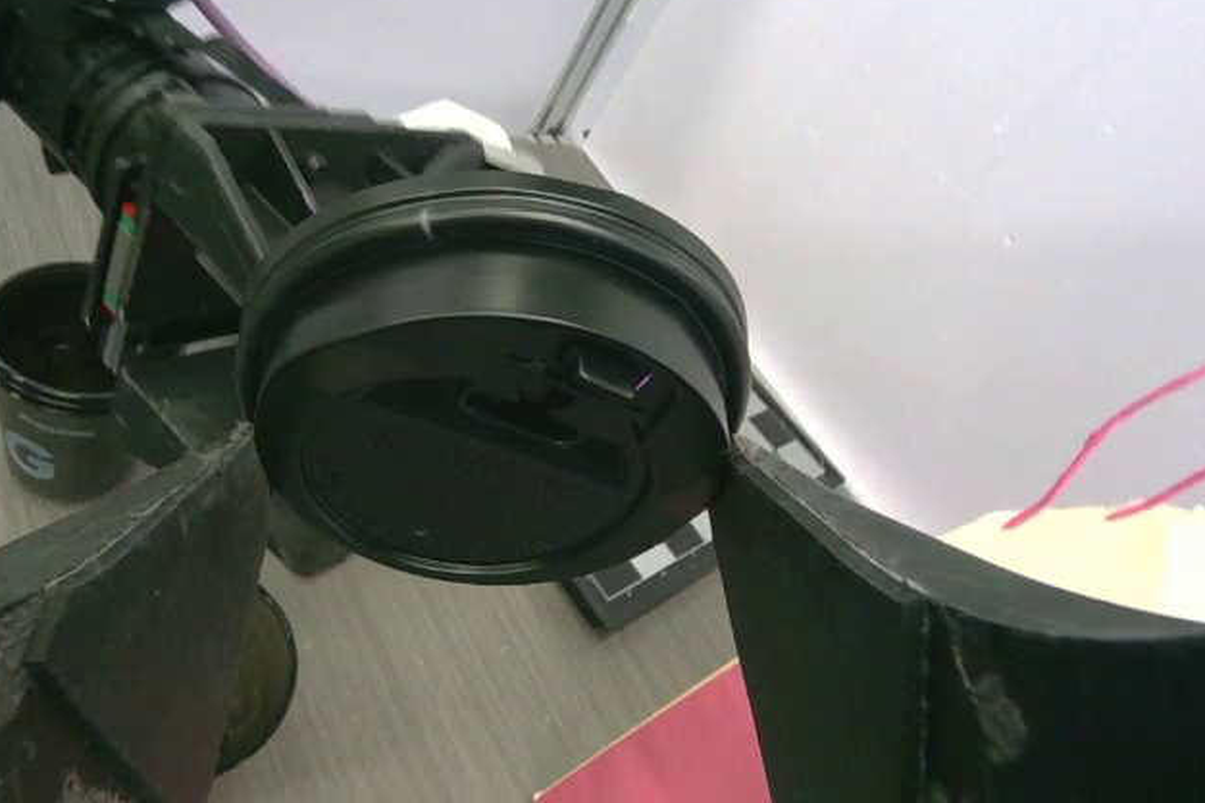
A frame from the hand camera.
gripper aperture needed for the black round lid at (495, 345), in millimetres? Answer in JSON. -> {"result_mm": 81}
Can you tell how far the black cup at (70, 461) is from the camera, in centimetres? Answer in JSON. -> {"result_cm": 40.2}
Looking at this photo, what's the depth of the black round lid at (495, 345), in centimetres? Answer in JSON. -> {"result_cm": 11.5}
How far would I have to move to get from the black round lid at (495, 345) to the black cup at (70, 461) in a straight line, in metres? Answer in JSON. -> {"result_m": 0.360}
